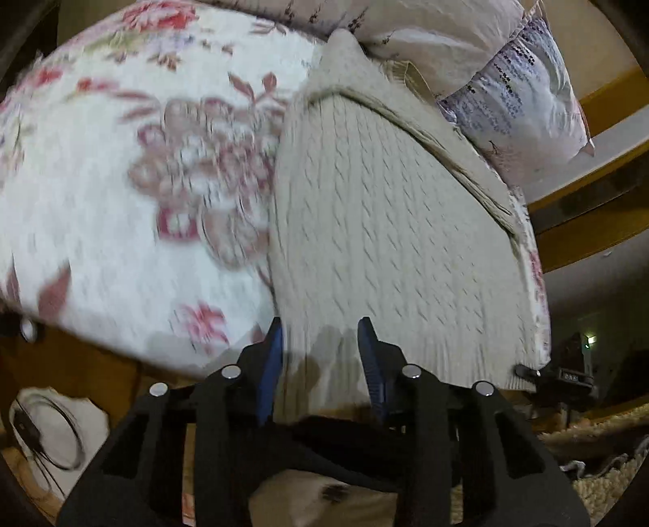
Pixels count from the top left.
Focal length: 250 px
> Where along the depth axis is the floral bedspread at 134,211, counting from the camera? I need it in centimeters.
10.2 centimeters
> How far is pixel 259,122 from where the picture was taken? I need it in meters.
0.154 meters
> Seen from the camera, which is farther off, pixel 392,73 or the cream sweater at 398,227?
Pixel 392,73
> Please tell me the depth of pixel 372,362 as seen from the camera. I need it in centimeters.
9.0 centimeters
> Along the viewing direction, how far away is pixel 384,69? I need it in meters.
0.295 meters
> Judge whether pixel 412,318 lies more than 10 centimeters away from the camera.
Yes
